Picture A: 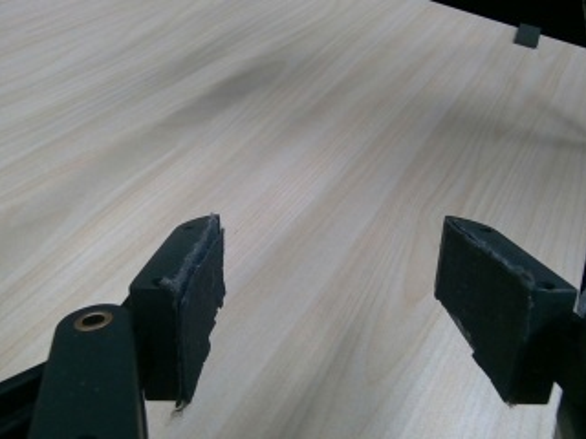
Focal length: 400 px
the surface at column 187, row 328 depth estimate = 7.3 centimetres.
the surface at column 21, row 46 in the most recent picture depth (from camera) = 30.0 centimetres.
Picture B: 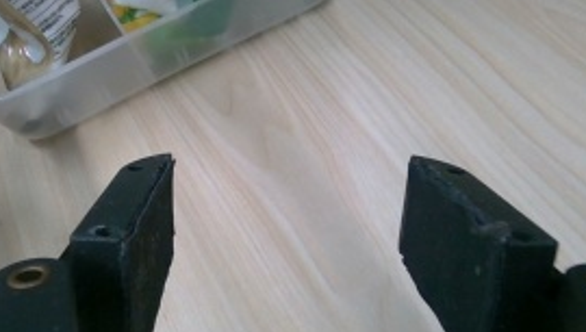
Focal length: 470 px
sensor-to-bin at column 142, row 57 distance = 24.9 centimetres.
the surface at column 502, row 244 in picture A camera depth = 8.4 centimetres.
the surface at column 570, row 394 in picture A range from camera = 6.7 centimetres.
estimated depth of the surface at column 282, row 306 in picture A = 17.6 centimetres.
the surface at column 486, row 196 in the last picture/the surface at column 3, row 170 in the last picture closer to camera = The surface at column 486, row 196 in the last picture.
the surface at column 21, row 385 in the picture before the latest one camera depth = 6.1 centimetres.
